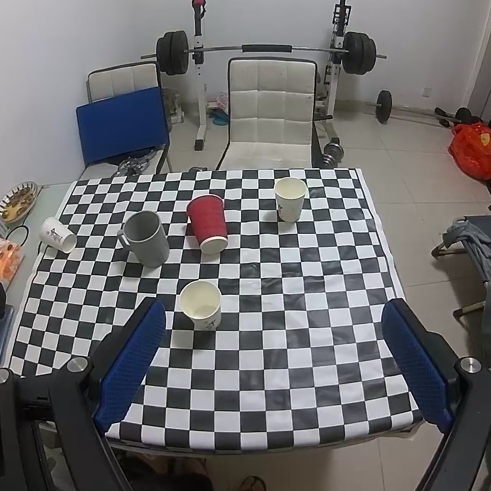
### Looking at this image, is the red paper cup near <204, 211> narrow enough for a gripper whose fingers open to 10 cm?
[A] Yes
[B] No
[A]

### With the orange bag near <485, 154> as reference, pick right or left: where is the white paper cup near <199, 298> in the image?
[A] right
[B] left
[B]

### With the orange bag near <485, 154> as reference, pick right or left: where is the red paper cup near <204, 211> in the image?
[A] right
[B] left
[B]

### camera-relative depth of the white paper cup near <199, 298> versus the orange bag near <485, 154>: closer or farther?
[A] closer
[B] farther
[A]

